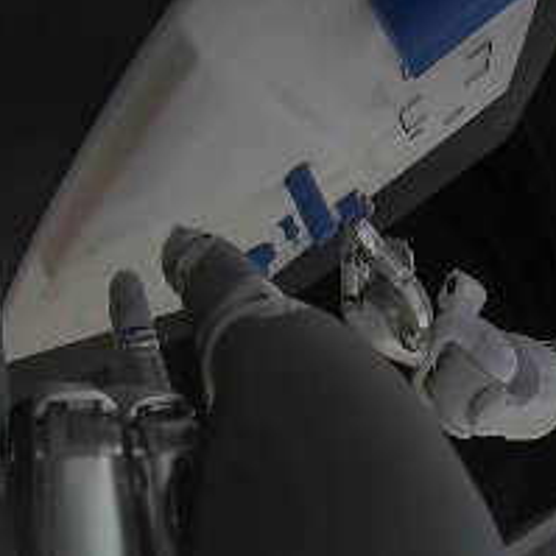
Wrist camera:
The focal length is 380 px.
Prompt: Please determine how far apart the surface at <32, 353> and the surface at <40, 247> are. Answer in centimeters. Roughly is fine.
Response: about 12 centimeters

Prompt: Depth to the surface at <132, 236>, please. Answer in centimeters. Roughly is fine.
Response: about 16 centimeters

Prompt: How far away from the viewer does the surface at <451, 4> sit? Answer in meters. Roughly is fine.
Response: about 0.12 meters

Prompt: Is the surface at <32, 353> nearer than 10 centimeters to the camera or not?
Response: no

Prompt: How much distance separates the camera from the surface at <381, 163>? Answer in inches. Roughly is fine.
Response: about 13 inches

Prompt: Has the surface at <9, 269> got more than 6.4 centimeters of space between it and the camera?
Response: yes

